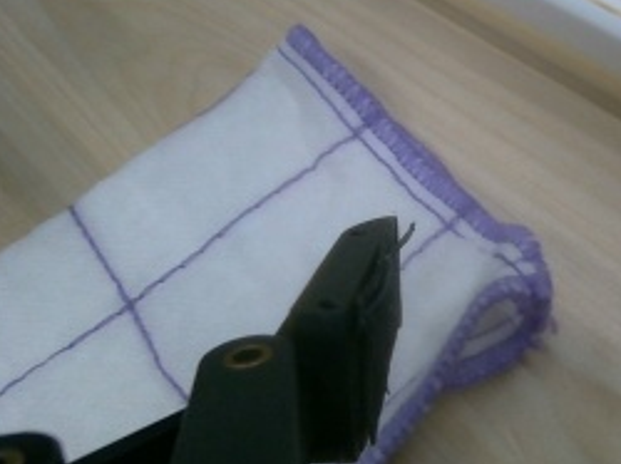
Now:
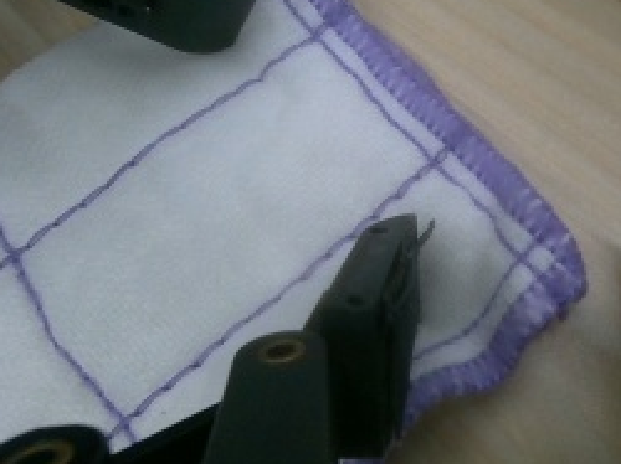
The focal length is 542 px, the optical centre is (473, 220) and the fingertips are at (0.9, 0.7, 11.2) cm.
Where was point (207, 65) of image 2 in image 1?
[274, 158]
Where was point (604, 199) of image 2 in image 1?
[578, 256]
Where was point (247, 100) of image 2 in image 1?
[305, 185]
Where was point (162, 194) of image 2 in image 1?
[244, 259]
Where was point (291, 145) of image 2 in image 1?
[337, 219]
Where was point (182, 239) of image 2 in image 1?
[260, 293]
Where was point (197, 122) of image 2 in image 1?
[268, 203]
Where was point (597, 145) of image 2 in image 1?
[572, 213]
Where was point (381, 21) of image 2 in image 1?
[407, 121]
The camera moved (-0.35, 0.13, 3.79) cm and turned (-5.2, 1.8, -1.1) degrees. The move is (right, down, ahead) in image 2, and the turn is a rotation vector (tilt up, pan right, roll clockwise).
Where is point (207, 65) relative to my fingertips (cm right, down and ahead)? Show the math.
Match in image 1: (274, 158)
Lens distortion: small
Corrected for the turn = (274, 158) rotated by (5.2, -1.8, 1.1) degrees = (253, 102)
Shift in x = 253 - 207 = 46 px
Pixels from centre = 253 - 473 = -220 px
Depth = (focal length × move right - pixels from centre × move ahead) / shift = (542 × (-0.35) - (-220) × 3.79) / 46 = (-189.7 - (-833.8)) / 46 = 644.1 / 46 = 14.0 cm
Right of the camera = (x - centre x) × depth / focal length = (207 - 473) × 14.0 / 542 = -6.9 cm
Down from the camera = (y - centre y) × depth / focal length = (65 - 220) × 14.0 / 542 = -4.0 cm
From the fingertips = (right, down, depth) - fingertips = (-6.9, -4.0, 14.0) - (0.9, 0.7, 11.2) = (-7.8, -4.7, 2.8) cm
Would the fingertips close on that exact spot? no
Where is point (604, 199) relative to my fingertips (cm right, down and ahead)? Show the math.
Match in image 1: (578, 256)
Lens distortion: small
Corrected for the turn = (578, 256) rotated by (5.2, -1.8, 1.1) degrees = (560, 209)
Shift in x = 560 - 604 = -44 px
Pixels from centre = 560 - 473 = 87 px
Depth = (focal length × move right - pixels from centre × move ahead) / shift = (542 × (-0.35) - 87 × 3.79) / (-44) = (-189.7 - 329.73) / (-44) = -519.43 / (-44) = 11.8 cm
Right of the camera = (x - centre x) × depth / focal length = (604 - 473) × 11.8 / 542 = 2.9 cm
Down from the camera = (y - centre y) × depth / focal length = (199 - 220) × 11.8 / 542 = -0.5 cm
From the fingertips = (right, down, depth) - fingertips = (2.9, -0.5, 11.8) - (0.9, 0.7, 11.2) = (2.0, -1.2, 0.6) cm
Would the fingertips close on that exact spot? maybe
